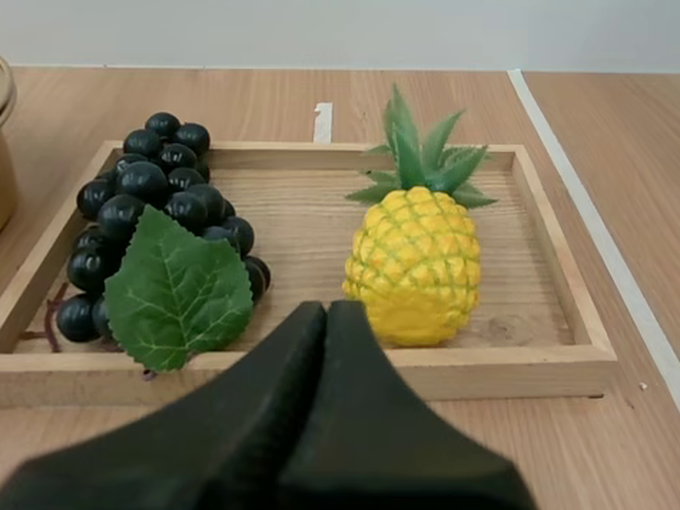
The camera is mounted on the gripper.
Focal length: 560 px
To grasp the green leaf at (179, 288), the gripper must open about 2.1 inches.
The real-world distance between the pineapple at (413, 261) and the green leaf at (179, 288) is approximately 3.6 inches.
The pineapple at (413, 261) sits 8.6 inches from the camera.
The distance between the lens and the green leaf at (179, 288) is 8.4 inches.
